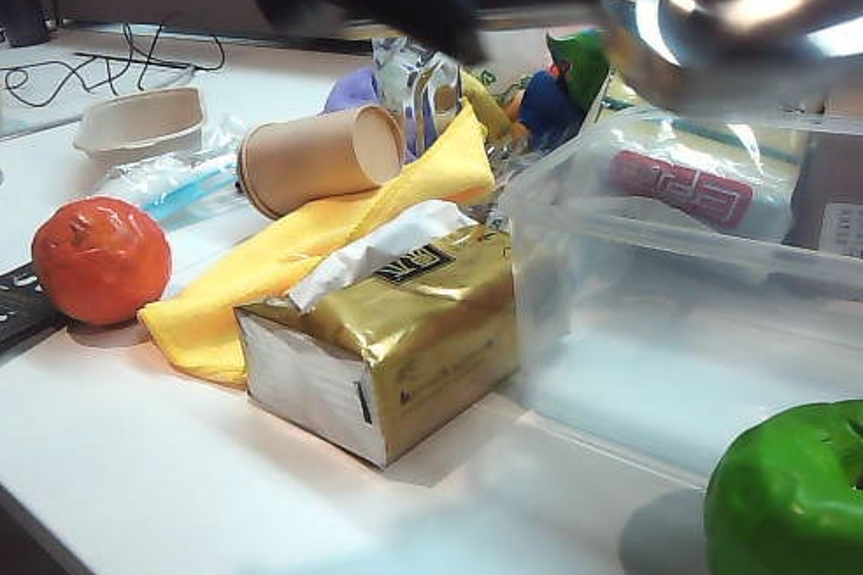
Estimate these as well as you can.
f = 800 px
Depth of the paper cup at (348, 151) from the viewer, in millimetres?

Depth: 510 millimetres.

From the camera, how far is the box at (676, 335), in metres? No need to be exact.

0.29 metres.

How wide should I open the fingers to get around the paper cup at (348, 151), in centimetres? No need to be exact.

Probably around 5 centimetres.

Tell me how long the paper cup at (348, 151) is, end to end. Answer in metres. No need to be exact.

It comes to about 0.12 metres.

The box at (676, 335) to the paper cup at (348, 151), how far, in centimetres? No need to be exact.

Around 28 centimetres, point to point.

